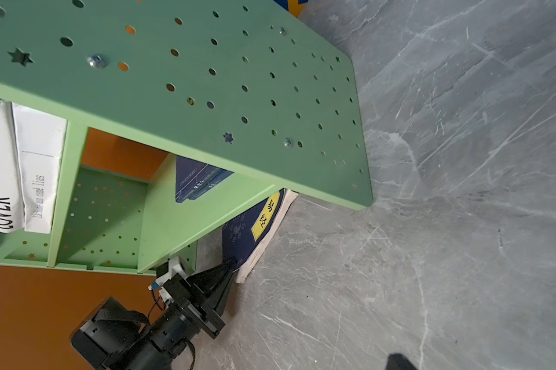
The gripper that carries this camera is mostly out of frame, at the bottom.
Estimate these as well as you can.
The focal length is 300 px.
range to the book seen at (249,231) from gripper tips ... 41.2cm.
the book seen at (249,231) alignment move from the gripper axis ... Left 4.1cm, down 18.3cm.
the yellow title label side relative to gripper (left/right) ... Left.
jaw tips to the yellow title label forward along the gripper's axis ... 34.9cm.
